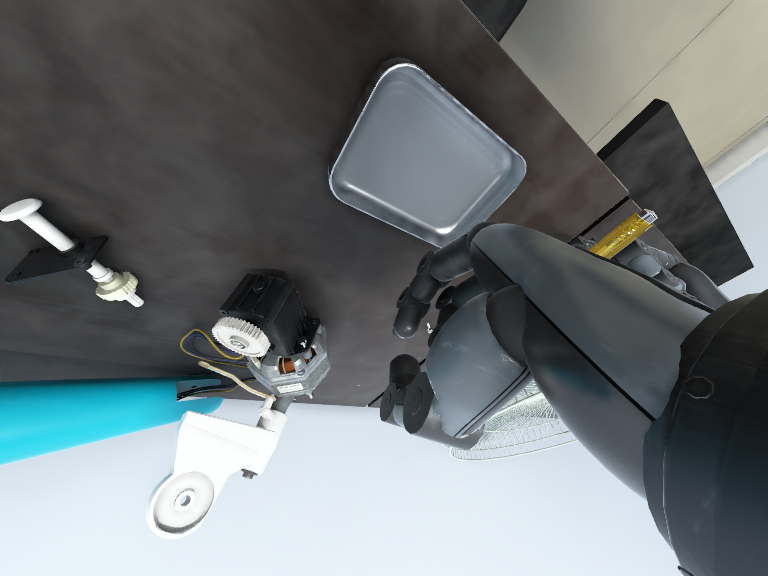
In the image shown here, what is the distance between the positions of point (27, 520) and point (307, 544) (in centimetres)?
28.5

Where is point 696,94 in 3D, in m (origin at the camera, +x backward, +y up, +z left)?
(-1.002, 0.675, -1.091)

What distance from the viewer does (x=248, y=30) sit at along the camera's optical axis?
0.147 metres

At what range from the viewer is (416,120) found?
0.191 metres

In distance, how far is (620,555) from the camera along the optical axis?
0.691 meters

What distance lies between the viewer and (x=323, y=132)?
18.8cm

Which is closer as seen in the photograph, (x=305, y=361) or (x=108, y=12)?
(x=108, y=12)

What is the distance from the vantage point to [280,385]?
0.268 m

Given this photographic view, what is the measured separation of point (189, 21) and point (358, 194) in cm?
12.5

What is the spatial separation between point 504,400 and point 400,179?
0.586 ft

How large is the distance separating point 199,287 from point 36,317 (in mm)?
141

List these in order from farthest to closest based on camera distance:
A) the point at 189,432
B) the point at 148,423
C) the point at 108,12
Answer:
1. the point at 148,423
2. the point at 189,432
3. the point at 108,12

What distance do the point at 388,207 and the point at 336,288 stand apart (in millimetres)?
105

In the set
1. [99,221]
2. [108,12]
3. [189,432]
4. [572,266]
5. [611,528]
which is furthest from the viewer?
[611,528]

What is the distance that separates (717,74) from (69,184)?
5.470 ft

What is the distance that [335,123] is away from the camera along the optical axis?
18.5cm

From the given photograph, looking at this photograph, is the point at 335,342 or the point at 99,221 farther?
the point at 335,342

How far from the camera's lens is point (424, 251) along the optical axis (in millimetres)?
281

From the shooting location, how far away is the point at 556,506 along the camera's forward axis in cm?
67.8

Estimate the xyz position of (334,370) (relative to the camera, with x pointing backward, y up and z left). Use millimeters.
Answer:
(-421, -121, 73)

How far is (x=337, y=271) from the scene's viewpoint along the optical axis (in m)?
0.279

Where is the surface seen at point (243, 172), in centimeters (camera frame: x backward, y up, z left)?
(-19.7, 7.9, 9.6)
